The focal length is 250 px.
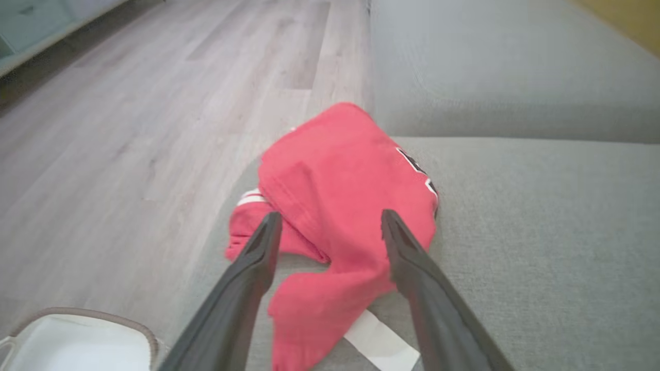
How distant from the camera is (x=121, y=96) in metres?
1.19

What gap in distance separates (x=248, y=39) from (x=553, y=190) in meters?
1.74

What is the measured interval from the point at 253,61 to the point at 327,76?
1.457ft

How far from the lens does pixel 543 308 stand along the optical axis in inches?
6.95

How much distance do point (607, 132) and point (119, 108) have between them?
1646 millimetres

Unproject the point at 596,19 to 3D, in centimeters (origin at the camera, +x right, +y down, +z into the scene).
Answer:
(66.0, -43.8, 57.0)

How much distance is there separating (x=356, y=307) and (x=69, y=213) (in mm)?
1049

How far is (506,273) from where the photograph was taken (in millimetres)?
195

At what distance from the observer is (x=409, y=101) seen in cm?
47.7

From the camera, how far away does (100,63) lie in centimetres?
147.1

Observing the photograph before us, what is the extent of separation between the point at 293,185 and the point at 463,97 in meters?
0.37

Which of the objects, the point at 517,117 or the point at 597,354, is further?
the point at 517,117

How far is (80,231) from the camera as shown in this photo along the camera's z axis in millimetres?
727

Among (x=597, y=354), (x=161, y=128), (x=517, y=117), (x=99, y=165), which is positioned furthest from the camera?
(x=161, y=128)

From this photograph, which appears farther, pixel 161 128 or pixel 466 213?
pixel 161 128

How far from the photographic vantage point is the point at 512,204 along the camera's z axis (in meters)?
0.24

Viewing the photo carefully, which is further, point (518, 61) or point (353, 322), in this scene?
point (518, 61)

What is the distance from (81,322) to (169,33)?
6.388ft

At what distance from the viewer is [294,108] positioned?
1.03 meters

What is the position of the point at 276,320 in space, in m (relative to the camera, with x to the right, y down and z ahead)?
(-0.035, 0.081, 0.163)

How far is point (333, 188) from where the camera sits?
0.20 m

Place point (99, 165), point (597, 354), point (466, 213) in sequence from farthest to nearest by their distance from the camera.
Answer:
point (99, 165)
point (466, 213)
point (597, 354)

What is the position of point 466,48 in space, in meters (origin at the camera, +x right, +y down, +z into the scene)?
(0.267, -0.289, 0.481)
